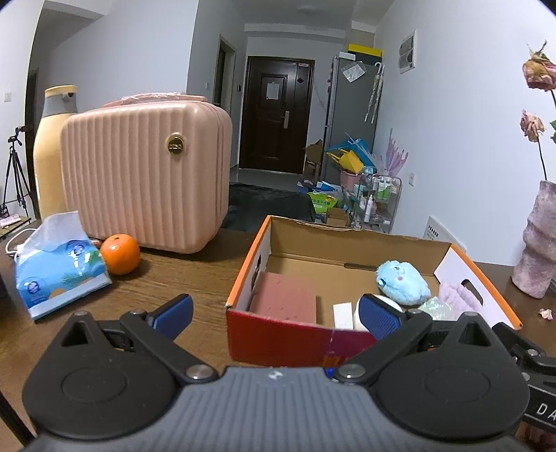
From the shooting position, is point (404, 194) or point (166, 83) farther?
point (166, 83)

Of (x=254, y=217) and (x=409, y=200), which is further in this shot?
(x=409, y=200)

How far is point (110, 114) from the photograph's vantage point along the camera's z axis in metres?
0.299

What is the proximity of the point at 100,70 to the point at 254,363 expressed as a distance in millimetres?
3413

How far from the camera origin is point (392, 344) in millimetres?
72

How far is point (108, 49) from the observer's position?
1.960 metres

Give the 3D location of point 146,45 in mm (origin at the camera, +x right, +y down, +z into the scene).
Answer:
(-1378, -1977, 1968)

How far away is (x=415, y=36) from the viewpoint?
1354 mm

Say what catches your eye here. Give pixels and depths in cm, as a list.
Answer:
- pink sponge block (283,298): 28.3 cm
- pink suitcase (149,174): 33.4 cm
- open cardboard box (248,264): 27.4 cm
- blue plush toy (401,282): 32.2 cm
- tissue pack (57,269): 23.5 cm

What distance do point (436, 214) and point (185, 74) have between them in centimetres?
246.7

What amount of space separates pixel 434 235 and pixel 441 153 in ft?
1.540

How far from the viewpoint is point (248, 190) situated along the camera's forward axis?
1.219 metres

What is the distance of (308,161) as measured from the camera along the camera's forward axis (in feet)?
14.013

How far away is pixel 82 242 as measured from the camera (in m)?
0.285

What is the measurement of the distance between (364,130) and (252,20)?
9.236ft

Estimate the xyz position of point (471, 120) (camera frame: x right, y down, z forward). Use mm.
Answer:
(922, -526, 885)

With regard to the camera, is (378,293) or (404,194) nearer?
(378,293)

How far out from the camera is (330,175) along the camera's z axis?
111.61 inches
